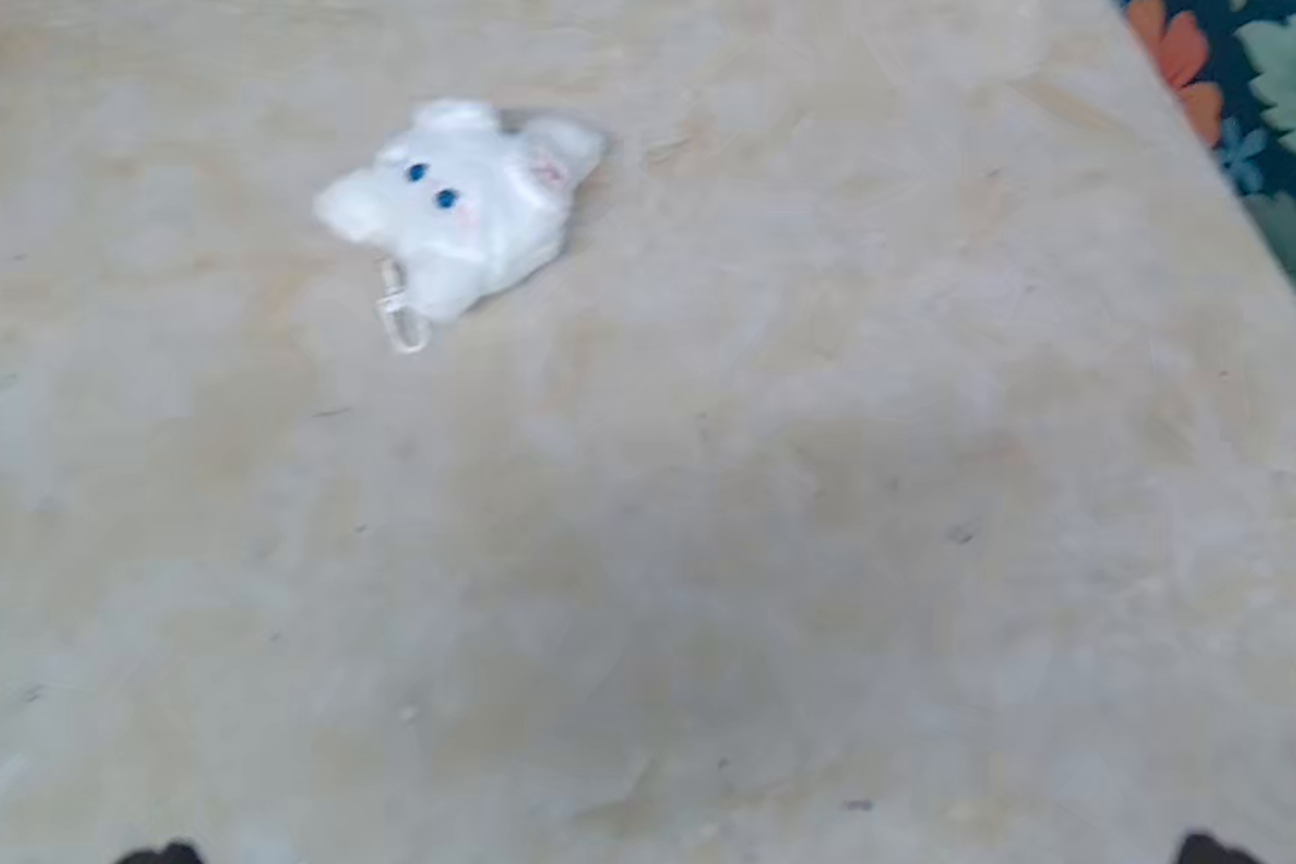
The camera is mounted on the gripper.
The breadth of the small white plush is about nine centimetres.
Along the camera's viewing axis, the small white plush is thirty-four centimetres out.
